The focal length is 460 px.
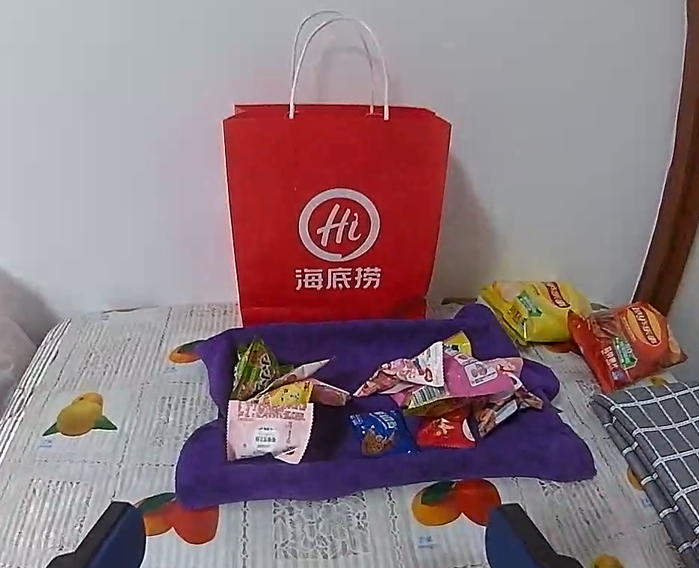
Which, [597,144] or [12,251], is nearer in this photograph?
[12,251]

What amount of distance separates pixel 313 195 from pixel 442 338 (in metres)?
0.230

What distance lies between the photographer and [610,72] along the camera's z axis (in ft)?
1.825

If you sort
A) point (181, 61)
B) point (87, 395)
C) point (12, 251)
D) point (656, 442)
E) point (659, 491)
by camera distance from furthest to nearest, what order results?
point (12, 251), point (181, 61), point (87, 395), point (656, 442), point (659, 491)

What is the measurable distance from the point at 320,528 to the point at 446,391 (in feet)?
0.542

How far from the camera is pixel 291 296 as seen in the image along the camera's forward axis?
1.719 ft

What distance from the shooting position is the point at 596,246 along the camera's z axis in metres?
0.692

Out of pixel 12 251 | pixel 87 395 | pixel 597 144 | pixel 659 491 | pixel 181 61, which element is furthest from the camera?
pixel 597 144

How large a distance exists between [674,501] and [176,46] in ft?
2.390

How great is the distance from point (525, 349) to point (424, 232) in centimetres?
21.9

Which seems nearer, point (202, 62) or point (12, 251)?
point (202, 62)

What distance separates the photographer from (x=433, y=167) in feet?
1.539

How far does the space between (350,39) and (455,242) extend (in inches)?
12.41

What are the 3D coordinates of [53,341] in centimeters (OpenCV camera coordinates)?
(-40.2, 6.0, 53.2)

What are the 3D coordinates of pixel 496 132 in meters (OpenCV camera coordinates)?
(0.199, -0.214, 0.586)

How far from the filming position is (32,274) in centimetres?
56.4

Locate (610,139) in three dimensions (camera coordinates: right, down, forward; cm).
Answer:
(39.9, -24.3, 60.8)

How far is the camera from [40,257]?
55.7 centimetres

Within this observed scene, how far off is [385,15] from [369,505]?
1.763ft

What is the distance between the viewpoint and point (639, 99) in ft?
1.904

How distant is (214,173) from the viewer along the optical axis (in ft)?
1.833

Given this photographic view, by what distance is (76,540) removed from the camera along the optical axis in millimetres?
287

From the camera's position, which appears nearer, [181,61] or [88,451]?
[88,451]
